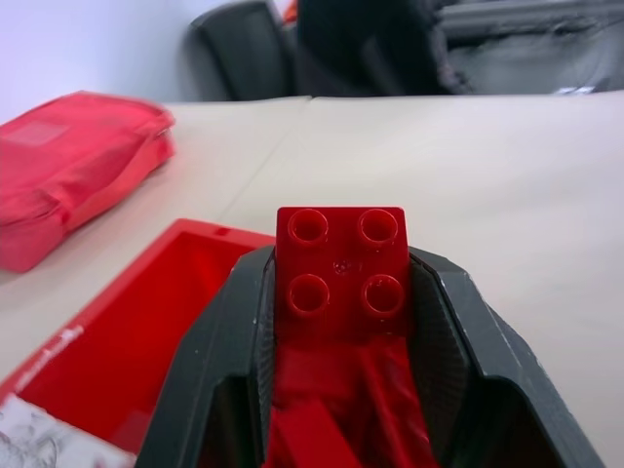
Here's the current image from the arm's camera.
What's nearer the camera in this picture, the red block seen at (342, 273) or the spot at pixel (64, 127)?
the red block seen at (342, 273)

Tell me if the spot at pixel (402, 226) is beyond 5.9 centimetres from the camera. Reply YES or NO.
YES

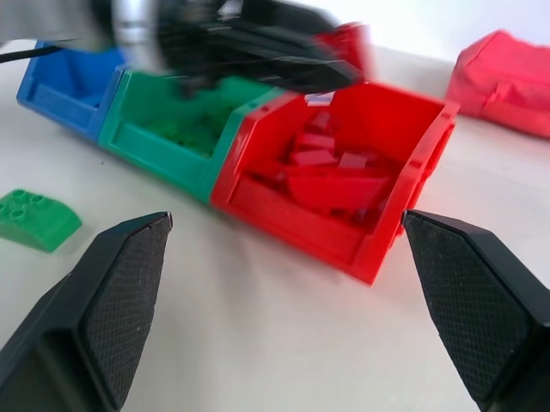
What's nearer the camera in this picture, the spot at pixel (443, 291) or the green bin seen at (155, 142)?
the spot at pixel (443, 291)

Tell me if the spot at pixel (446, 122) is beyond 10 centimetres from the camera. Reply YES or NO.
YES

